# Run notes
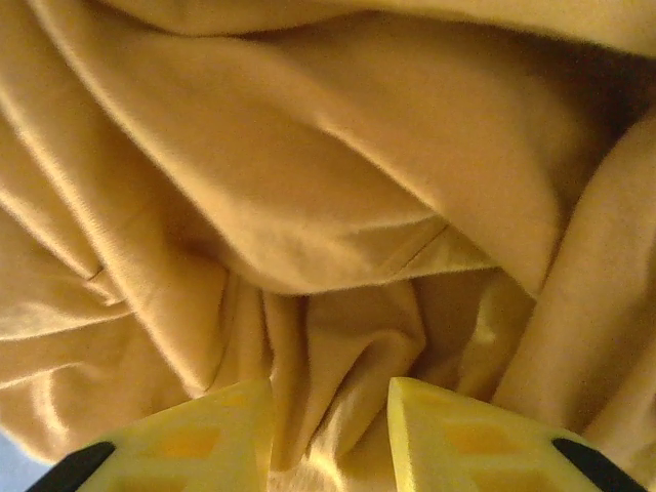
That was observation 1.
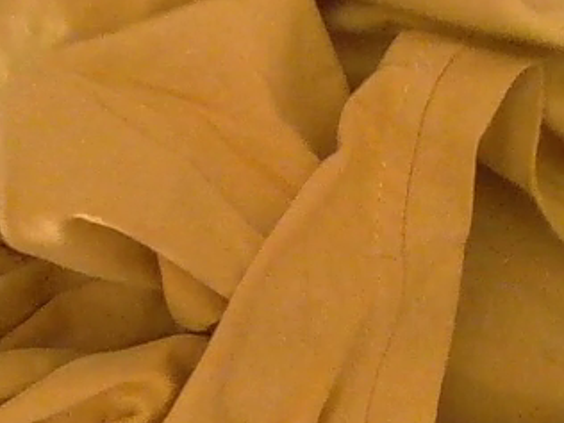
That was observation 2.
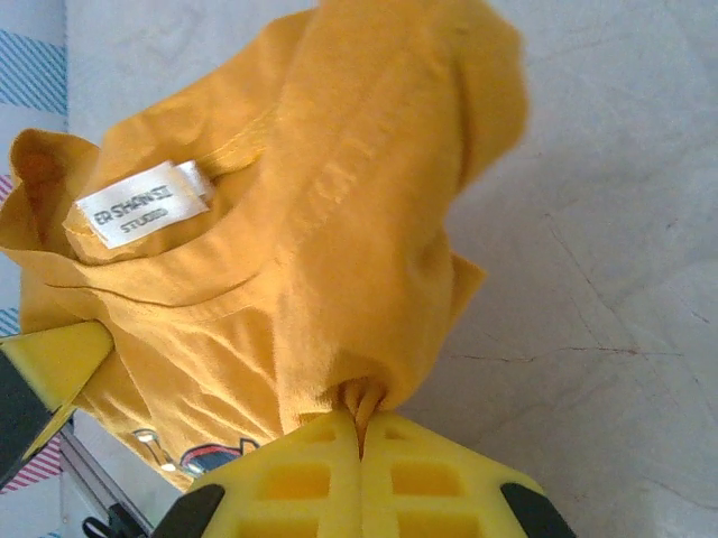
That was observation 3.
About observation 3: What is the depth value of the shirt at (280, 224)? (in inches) 3.9 inches
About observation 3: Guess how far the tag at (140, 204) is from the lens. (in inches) 4.7 inches
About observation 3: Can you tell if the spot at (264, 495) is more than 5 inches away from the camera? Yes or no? no
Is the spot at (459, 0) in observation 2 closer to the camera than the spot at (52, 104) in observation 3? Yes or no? yes
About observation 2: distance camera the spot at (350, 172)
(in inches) 6.5 inches
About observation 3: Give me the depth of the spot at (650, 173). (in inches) 5.8 inches
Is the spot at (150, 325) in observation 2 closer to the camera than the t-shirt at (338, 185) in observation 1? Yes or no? no
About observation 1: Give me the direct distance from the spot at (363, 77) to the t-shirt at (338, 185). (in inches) 0.8 inches
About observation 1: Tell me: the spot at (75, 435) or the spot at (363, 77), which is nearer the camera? the spot at (363, 77)
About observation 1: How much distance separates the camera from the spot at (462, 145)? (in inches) 2.9 inches
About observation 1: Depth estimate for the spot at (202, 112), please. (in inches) 3.1 inches
